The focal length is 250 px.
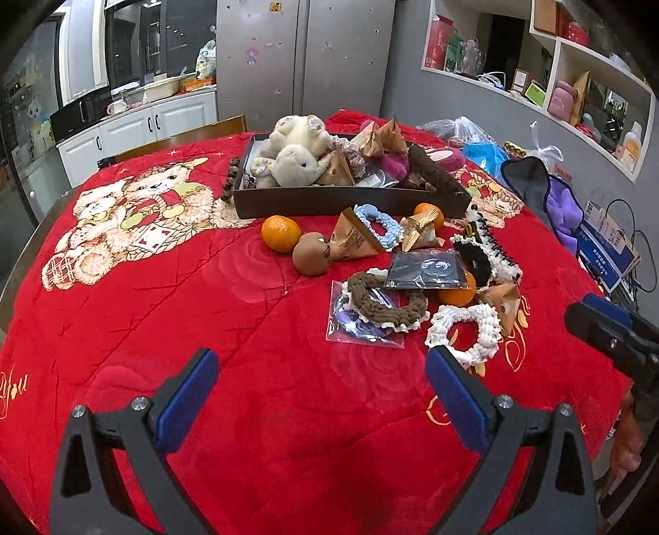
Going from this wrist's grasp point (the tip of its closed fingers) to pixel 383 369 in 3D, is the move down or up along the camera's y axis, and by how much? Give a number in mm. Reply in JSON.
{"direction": "down", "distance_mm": 34}

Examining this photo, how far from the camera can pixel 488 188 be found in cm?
39.5

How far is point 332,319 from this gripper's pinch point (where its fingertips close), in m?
0.069

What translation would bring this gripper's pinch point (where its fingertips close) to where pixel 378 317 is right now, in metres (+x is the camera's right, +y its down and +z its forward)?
(0.042, -0.003, 0.053)

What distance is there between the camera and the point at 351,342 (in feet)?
0.608

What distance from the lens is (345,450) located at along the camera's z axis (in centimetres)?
13.3

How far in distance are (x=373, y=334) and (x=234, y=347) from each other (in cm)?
10.6

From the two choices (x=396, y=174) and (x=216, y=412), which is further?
(x=396, y=174)

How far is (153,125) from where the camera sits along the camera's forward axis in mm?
1166

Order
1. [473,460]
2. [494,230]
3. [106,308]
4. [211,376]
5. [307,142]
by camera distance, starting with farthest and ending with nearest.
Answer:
[494,230], [307,142], [106,308], [473,460], [211,376]

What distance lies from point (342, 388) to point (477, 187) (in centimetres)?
44.4

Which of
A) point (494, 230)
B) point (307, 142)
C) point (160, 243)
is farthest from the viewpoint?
point (494, 230)

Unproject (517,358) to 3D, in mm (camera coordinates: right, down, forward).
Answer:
(184, 79, 177)

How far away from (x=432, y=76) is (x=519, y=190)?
0.859 meters

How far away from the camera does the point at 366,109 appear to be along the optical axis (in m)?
1.193

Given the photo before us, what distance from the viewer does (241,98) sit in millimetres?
984

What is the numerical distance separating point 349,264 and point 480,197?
1.079 feet

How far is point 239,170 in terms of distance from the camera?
0.292m

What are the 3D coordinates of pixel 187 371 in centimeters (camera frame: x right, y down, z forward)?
(-5.4, 3.9, 8.5)

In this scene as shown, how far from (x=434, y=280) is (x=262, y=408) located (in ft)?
0.544

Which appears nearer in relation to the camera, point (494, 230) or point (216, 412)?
point (216, 412)

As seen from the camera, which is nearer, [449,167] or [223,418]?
[223,418]

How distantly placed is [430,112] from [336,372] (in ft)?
4.071

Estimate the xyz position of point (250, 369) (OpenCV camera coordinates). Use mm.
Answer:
(-52, 67, 166)

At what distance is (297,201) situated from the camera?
27.5cm

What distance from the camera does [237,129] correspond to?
0.574m

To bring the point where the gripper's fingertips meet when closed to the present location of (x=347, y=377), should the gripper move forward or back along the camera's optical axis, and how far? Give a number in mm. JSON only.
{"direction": "forward", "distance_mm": 36}
